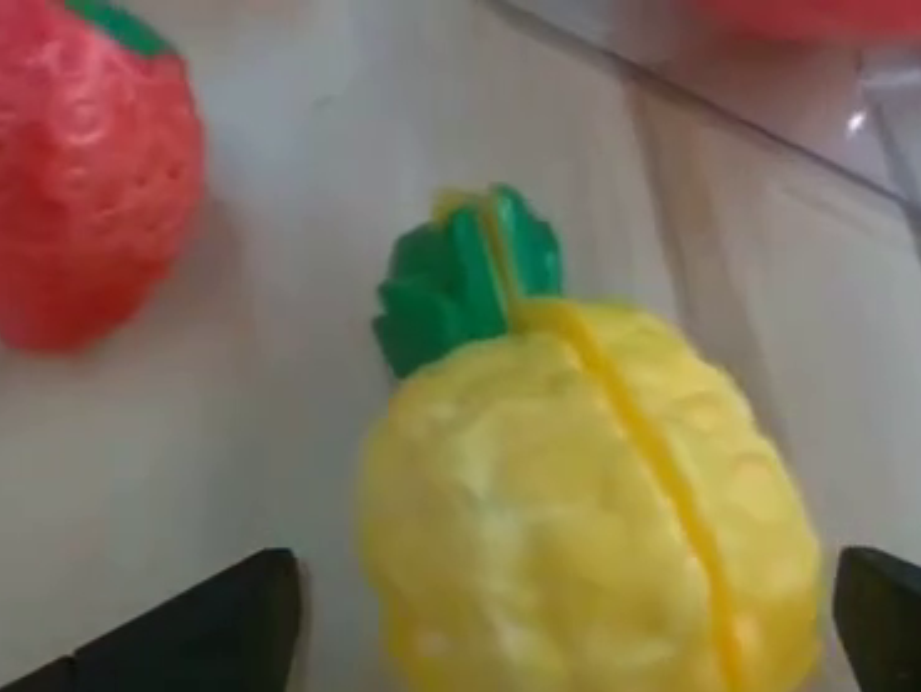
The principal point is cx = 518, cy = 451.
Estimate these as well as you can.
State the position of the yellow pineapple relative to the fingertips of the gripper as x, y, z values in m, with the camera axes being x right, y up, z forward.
(-0.005, 0.005, -0.038)
